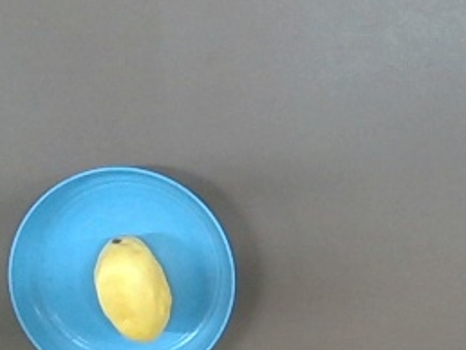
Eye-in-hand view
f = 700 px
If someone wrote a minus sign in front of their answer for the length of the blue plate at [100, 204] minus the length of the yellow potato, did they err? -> yes
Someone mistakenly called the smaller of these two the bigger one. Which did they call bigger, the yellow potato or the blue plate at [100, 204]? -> the yellow potato
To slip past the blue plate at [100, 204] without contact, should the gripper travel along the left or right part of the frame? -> right
